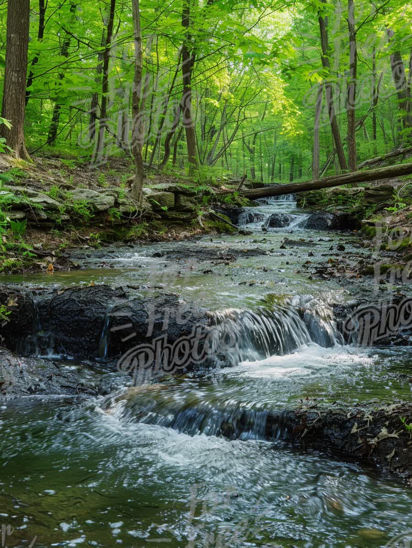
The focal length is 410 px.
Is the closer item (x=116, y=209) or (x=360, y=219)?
(x=116, y=209)

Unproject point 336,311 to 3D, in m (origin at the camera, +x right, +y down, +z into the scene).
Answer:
(1.77, 0.51, 5.58)

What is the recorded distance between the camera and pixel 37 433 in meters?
3.23

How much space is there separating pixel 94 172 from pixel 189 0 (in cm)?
754

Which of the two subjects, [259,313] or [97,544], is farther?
[259,313]

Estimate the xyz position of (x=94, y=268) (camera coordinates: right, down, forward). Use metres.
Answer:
(-1.96, -0.11, 7.26)

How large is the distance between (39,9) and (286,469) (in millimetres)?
15457

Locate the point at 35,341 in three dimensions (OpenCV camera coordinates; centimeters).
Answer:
(-204, 81, 491)

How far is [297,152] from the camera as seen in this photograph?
3553 centimetres

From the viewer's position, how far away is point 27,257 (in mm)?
7270

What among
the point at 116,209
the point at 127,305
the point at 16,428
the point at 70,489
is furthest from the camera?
the point at 116,209

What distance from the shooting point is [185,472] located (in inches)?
107

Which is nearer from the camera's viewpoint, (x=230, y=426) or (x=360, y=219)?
(x=230, y=426)

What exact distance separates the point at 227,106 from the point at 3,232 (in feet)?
65.8

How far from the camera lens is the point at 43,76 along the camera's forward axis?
428 inches

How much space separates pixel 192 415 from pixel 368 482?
1420mm

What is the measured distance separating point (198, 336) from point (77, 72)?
33.8 ft

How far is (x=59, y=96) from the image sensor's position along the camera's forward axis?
11.0 meters

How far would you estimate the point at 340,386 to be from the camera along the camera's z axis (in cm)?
379

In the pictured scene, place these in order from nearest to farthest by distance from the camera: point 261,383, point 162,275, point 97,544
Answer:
point 97,544 < point 261,383 < point 162,275

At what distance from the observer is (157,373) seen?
4.39 metres

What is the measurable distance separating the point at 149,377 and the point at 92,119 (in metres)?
15.2

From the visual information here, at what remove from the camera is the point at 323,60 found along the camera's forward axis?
626 inches
